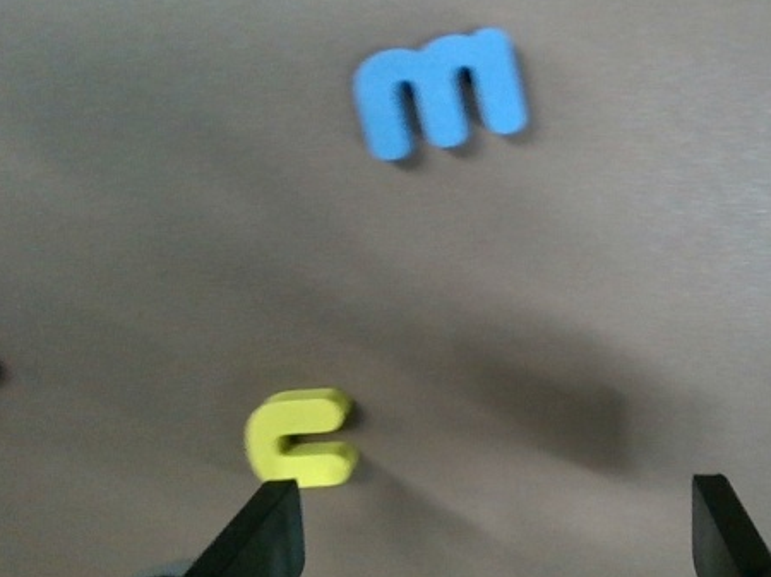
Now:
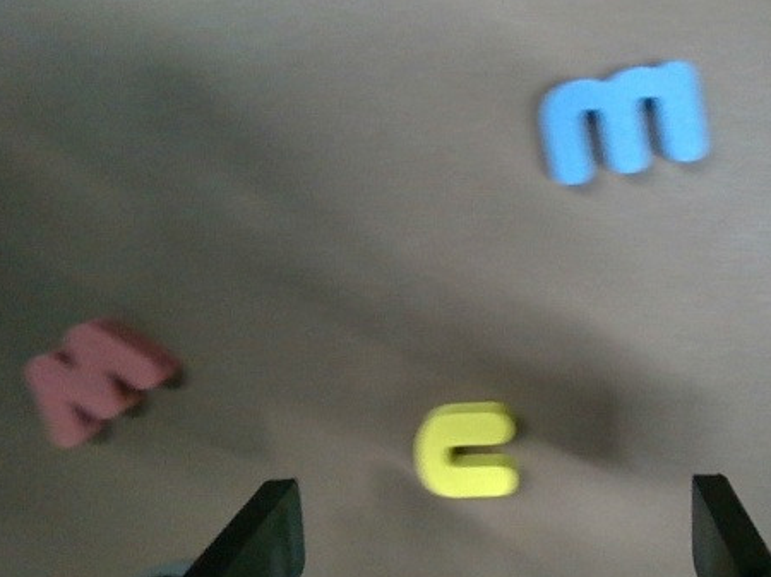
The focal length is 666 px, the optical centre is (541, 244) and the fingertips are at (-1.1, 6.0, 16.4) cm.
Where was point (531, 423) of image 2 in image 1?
[380, 411]
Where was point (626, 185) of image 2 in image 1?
[450, 160]
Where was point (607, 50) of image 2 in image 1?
[422, 19]
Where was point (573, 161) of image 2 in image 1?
[390, 135]
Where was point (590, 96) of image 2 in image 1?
[403, 66]
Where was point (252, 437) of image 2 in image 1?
[78, 432]
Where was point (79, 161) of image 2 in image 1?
out of view
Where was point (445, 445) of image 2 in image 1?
[277, 433]
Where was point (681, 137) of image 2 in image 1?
[499, 108]
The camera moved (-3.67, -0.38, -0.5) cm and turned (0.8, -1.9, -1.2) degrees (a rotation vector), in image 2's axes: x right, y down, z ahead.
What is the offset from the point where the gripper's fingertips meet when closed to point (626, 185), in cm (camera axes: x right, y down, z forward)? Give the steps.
Match in image 1: (450, 160)
Lens distortion: small
With the camera's turn undone = (450, 160) rotated by (-0.8, 1.9, 1.2) degrees = (474, 168)
Disparity in x = 474 - 626 = -152 px
Pixels from centre = 474 - 541 = -67 px
Depth = (focal length * move right - pixels from centre * move ahead) / disparity = (666 * (-3.67) - (-67) * (-0.5)) / (-152) = (-2444.22 - 33.5) / (-152) = -2477.72 / (-152) = 16.3 cm
Right of the camera = (x - centre x) * depth / focal length = (626 - 541) * 16.3 / 666 = 2.1 cm
Down from the camera = (y - centre y) * depth / focal length = (185 - 244) * 16.3 / 666 = -1.4 cm
From the fingertips = (right, down, depth) - fingertips = (2.1, -1.4, 16.3) - (-1.1, 6.0, 16.4) = (3.2, -7.4, -0.1) cm
Between the fingers? no
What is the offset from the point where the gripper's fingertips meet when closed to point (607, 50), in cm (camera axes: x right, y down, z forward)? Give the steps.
Match in image 1: (422, 19)
Lens distortion: small
With the camera's turn undone = (422, 19) rotated by (-0.8, 1.9, 1.2) degrees = (450, 28)
Disparity in x = 450 - 607 = -157 px
Pixels from centre = 450 - 541 = -91 px
Depth = (focal length * move right - pixels from centre * move ahead) / disparity = (666 * (-3.67) - (-91) * (-0.5)) / (-157) = (-2444.22 - 45.5) / (-157) = -2489.72 / (-157) = 15.9 cm
Right of the camera = (x - centre x) * depth / focal length = (607 - 541) * 15.9 / 666 = 1.6 cm
Down from the camera = (y - centre y) * depth / focal length = (50 - 244) * 15.9 / 666 = -4.6 cm
From the fingertips = (right, down, depth) - fingertips = (1.6, -4.6, 15.9) - (-1.1, 6.0, 16.4) = (2.7, -10.6, -0.5) cm
Between the fingers? no
